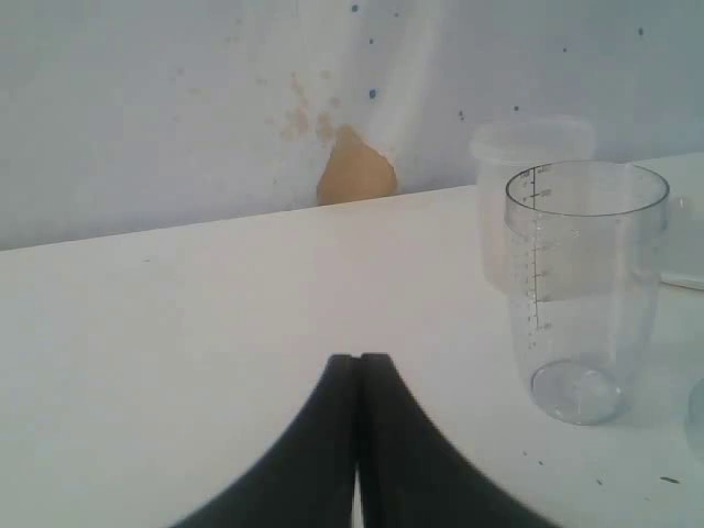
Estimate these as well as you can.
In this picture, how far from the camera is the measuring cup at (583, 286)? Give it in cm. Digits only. 28.8
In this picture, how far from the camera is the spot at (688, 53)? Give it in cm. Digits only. 66.7
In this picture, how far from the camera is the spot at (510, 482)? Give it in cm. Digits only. 31.7
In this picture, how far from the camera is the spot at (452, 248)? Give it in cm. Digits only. 57.2
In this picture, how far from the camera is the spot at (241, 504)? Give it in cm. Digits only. 6.4
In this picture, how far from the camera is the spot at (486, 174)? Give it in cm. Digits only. 44.2
